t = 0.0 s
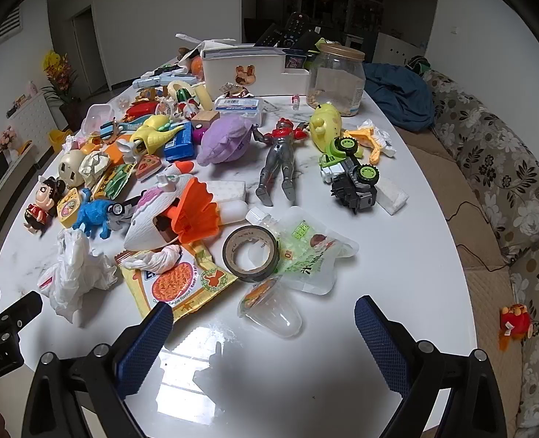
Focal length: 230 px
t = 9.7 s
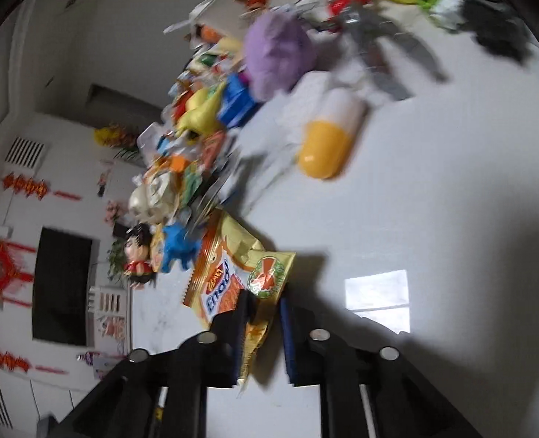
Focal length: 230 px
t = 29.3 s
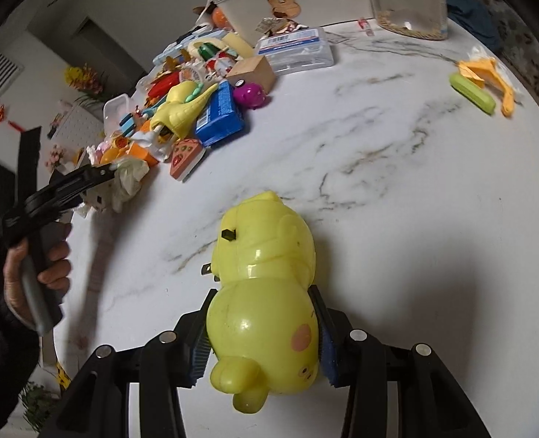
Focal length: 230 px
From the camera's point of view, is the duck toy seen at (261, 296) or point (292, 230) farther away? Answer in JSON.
{"result": "point (292, 230)"}
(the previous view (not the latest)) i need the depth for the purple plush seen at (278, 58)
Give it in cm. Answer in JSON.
{"result_cm": 12.9}
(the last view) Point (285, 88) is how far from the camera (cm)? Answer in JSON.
{"result_cm": 20.8}
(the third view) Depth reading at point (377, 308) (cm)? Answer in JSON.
{"result_cm": 10.7}
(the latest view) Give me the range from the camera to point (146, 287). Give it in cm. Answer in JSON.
{"result_cm": 17.5}
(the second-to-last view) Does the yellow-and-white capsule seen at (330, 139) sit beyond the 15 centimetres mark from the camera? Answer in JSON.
{"result": false}
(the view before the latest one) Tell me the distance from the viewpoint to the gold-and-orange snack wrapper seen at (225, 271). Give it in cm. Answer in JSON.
{"result_cm": 15.7}
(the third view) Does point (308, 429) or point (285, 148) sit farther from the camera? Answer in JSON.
{"result": "point (285, 148)"}
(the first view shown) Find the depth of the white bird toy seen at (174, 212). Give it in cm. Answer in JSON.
{"result_cm": 18.2}
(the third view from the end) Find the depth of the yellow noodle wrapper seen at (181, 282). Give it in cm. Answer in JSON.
{"result_cm": 17.4}
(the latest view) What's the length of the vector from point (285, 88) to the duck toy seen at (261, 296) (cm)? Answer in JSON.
{"result_cm": 21.3}
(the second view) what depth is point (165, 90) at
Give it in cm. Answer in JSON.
{"result_cm": 318.0}
